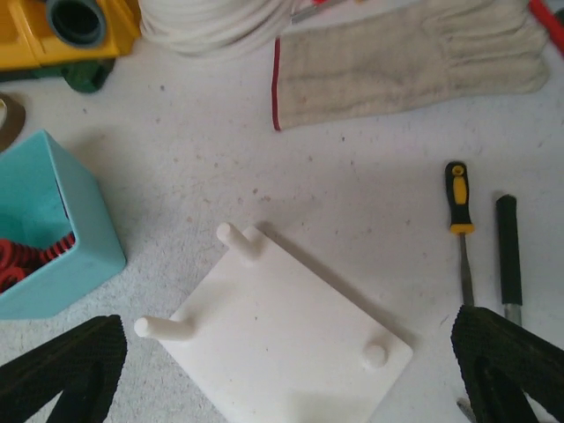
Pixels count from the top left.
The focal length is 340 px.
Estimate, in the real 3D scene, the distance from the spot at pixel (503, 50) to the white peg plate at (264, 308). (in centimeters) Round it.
30

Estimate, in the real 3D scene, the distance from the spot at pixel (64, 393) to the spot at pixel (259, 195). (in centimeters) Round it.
25

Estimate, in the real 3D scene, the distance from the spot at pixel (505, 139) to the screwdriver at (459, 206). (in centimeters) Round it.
8

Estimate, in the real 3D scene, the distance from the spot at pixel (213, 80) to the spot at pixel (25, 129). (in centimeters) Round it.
26

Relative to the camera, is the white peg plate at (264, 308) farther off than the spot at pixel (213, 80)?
No

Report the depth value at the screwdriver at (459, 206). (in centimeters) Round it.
26

